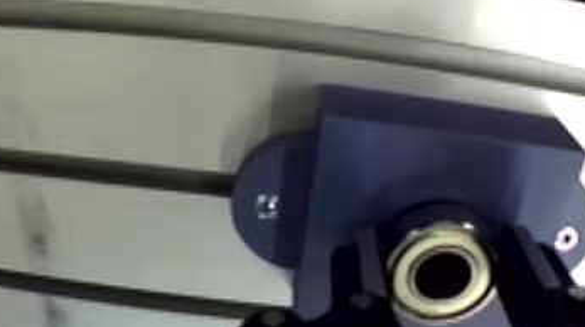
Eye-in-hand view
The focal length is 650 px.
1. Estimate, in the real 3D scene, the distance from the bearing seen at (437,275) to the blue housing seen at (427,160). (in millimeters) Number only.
32
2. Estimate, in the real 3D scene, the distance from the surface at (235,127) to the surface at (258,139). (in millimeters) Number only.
8
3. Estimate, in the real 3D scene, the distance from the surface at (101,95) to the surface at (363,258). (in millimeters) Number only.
93
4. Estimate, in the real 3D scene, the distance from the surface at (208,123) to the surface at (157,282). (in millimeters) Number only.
63
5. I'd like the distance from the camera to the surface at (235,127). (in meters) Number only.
0.193
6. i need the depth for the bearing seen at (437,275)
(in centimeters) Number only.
17.4
